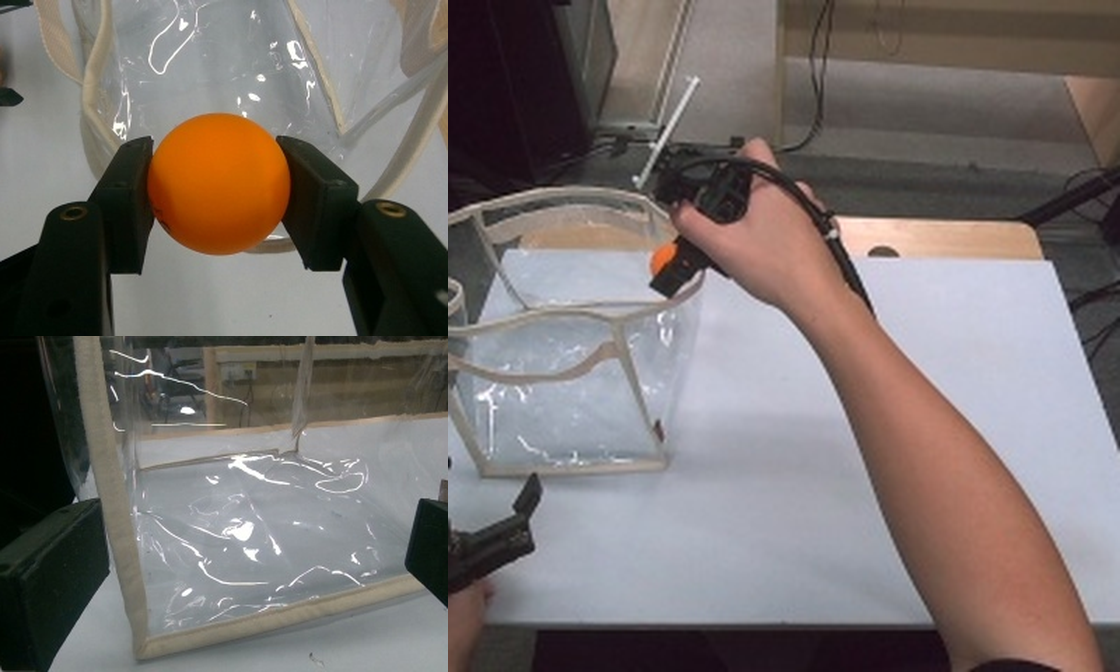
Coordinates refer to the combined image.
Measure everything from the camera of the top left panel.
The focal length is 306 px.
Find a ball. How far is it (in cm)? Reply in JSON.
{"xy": [219, 184], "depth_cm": 8.3}
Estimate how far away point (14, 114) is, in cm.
35.3
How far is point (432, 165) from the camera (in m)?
0.299
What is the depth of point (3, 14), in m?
0.379
